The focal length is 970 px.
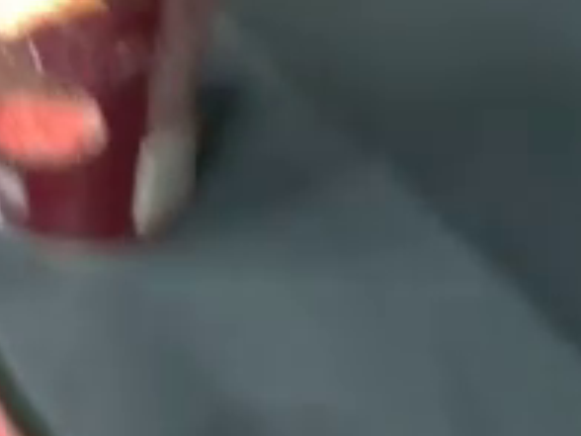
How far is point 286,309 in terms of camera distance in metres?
0.29

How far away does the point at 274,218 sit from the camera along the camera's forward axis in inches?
12.52

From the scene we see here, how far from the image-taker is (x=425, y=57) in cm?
38.2

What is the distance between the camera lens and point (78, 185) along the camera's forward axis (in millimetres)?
281

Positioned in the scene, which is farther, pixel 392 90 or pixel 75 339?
pixel 392 90

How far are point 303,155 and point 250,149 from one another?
19 mm

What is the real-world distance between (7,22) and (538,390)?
18.5 centimetres

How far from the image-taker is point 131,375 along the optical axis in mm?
270

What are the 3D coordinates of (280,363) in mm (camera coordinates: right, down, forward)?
(-3, 43, 281)

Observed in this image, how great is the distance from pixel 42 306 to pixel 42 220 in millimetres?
28

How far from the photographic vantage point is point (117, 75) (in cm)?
25.9

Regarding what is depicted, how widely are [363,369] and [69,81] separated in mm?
118

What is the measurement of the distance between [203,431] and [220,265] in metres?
0.06

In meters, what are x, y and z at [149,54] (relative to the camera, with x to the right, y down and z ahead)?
(-0.038, -0.044, 0.260)

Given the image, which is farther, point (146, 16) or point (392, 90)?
point (392, 90)

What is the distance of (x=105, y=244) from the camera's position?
0.30 m

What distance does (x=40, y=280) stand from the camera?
0.29 meters

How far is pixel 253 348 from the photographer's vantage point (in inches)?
11.14

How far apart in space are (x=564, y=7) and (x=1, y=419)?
28.1cm

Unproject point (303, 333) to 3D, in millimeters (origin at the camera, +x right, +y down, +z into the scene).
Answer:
(4, 35, 289)
